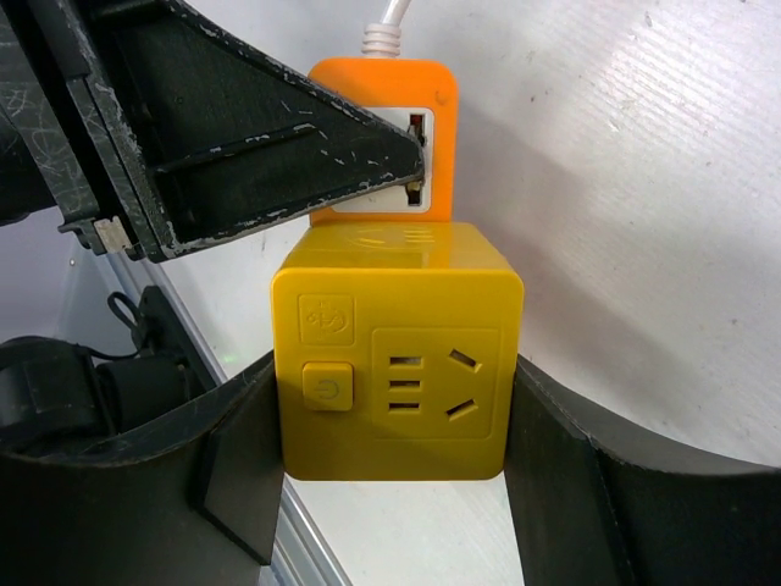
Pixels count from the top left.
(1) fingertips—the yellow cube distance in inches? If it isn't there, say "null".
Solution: 1.4
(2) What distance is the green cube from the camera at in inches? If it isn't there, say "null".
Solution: null
